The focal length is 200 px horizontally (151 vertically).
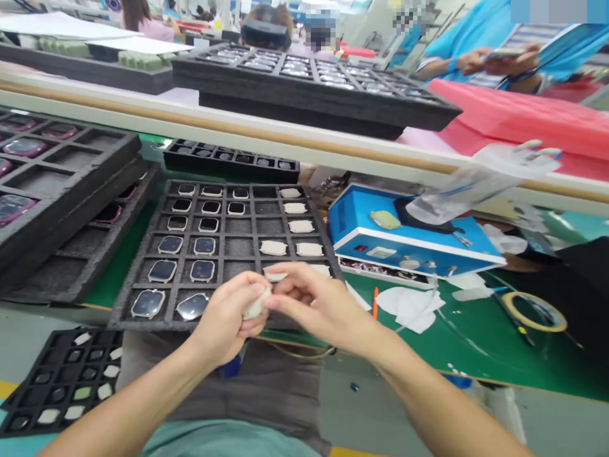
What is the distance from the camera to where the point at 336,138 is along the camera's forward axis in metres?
0.34

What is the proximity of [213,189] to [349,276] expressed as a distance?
0.40 m

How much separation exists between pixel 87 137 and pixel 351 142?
437 mm

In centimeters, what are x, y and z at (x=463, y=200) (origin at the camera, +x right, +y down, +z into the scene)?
(24.0, -5.8, 41.2)

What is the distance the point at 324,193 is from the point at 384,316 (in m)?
0.38

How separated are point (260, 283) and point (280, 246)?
17.7cm

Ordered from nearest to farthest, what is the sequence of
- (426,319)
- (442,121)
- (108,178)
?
(108,178), (442,121), (426,319)

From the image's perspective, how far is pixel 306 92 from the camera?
323mm

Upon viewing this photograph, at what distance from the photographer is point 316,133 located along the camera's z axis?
0.33 metres

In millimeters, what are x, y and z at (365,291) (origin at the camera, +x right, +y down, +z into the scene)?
(114, 168, 457)

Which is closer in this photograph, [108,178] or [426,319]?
[108,178]

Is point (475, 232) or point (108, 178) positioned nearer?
point (108, 178)

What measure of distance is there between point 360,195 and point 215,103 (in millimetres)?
347

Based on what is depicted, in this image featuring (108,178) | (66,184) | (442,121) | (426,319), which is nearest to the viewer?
(66,184)

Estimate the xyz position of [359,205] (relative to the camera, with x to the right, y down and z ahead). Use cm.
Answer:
(9.6, -5.6, 43.5)

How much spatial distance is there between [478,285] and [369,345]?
0.49 metres

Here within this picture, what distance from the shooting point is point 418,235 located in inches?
16.62

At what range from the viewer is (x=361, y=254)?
48.3 cm

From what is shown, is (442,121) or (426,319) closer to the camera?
(442,121)

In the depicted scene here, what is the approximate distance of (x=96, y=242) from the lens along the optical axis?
245 mm

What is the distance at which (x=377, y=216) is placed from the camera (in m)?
0.41

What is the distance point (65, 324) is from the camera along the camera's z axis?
2.041ft

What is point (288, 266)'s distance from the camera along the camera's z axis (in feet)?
0.77
